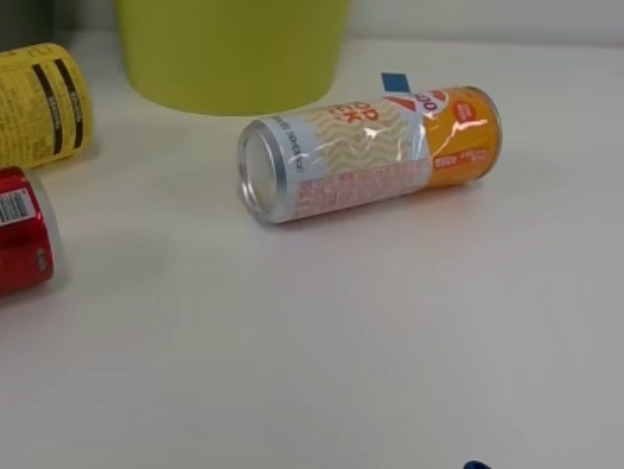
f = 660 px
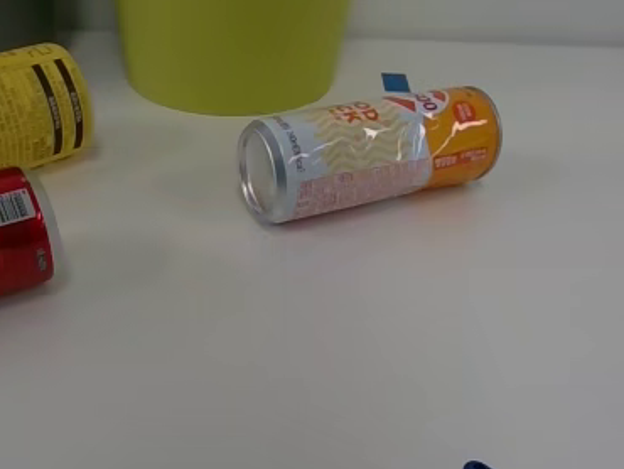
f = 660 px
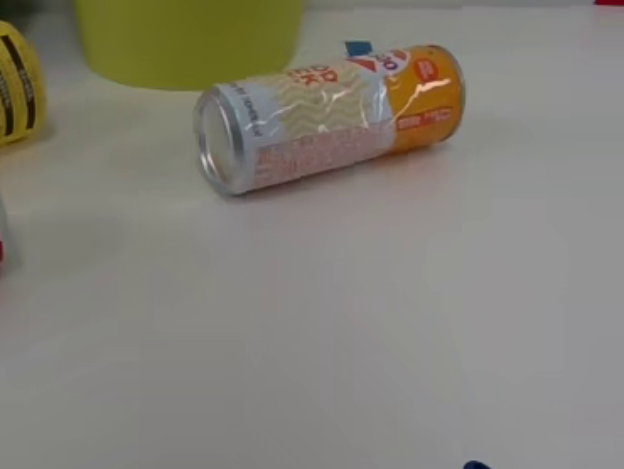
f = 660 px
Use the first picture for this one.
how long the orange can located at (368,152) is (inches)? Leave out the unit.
6
